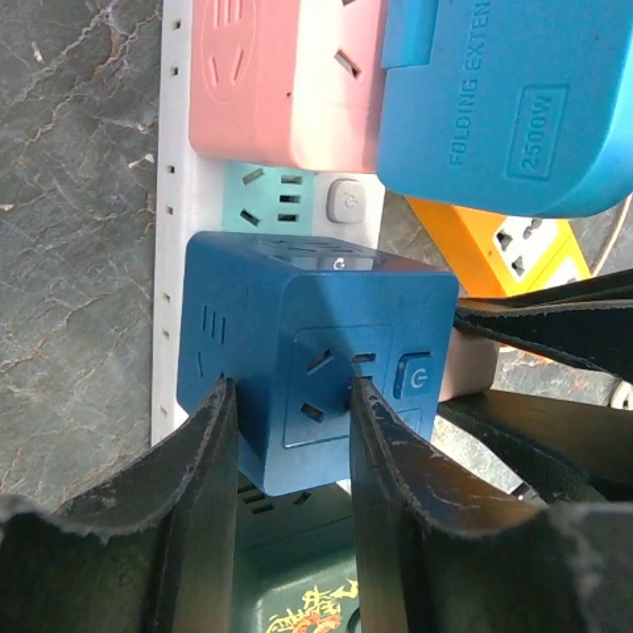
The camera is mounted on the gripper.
Locate the white power strip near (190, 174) first; is the blue adapter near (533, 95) on its left or right side in the image?
[A] right
[B] left
Answer: [A]
Does sliding the white power strip across to the blue adapter bring it closer to the camera or take it farther from the camera?
[A] farther
[B] closer
Answer: [B]
